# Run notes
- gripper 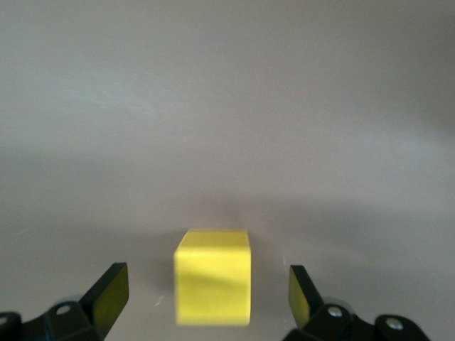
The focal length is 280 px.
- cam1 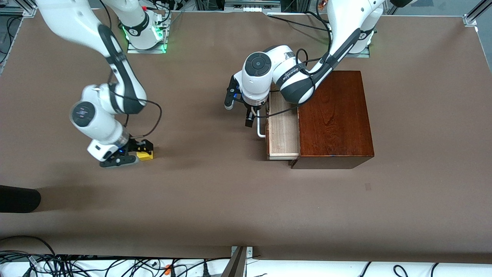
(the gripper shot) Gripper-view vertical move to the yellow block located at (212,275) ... down
